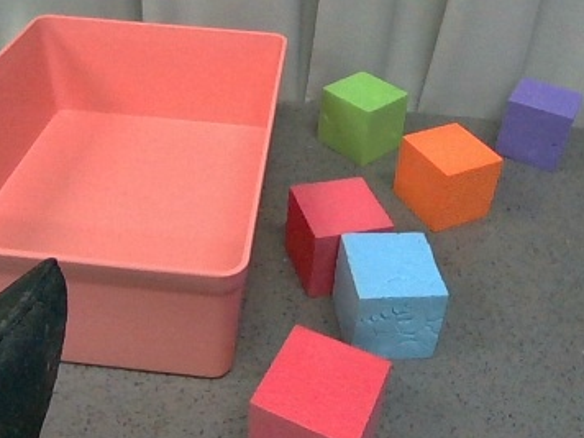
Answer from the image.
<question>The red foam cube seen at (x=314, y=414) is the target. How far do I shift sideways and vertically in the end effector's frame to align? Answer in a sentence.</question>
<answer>In the gripper's frame, pointing the fingers straight at the red foam cube seen at (x=314, y=414) calls for a shift of 0.010 m right and 0.208 m down.</answer>
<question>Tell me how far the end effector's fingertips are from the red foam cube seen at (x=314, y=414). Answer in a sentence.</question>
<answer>The fingertips are 0.254 m from the red foam cube seen at (x=314, y=414).</answer>
